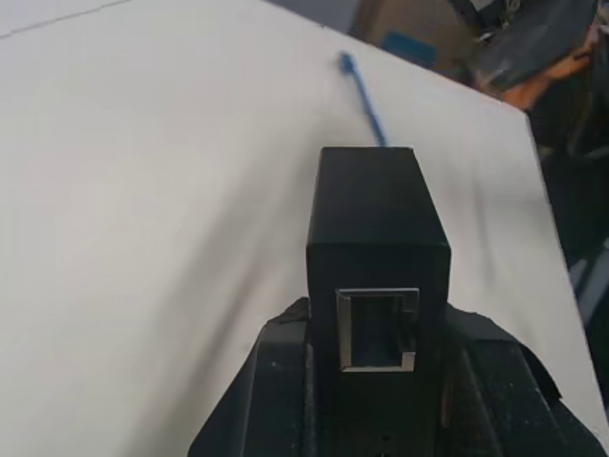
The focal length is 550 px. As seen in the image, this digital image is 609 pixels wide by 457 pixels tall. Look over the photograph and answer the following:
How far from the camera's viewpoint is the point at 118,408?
0.173 meters

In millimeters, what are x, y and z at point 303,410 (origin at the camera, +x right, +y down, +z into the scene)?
(0, 22, 66)

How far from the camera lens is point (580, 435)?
5.9 centimetres

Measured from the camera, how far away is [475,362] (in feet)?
0.231

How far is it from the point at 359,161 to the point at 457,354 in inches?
1.81

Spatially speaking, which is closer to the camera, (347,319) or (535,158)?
(347,319)

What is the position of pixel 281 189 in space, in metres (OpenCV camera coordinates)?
(-0.013, -0.022, 0.313)

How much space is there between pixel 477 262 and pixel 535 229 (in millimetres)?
90

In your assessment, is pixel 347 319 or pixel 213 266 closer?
pixel 347 319

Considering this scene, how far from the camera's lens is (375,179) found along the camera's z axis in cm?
9.9

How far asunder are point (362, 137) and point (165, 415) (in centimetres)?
27.6

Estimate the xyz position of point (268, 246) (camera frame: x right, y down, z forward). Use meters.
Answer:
(-0.017, 0.009, 0.268)

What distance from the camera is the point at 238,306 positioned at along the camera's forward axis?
230 mm

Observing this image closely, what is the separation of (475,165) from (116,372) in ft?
1.096

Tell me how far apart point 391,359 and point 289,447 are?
0.023 meters

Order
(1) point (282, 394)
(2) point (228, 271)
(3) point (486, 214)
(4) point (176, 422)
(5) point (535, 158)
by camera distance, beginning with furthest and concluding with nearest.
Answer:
(5) point (535, 158), (3) point (486, 214), (2) point (228, 271), (4) point (176, 422), (1) point (282, 394)

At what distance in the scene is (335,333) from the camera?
0.078 m

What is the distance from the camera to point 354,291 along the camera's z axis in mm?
76

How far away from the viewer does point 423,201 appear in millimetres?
90

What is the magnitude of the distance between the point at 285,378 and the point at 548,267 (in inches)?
12.33

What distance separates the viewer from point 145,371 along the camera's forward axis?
18.9 cm

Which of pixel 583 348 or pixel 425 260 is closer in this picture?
pixel 425 260

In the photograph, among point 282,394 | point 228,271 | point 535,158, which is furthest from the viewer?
point 535,158
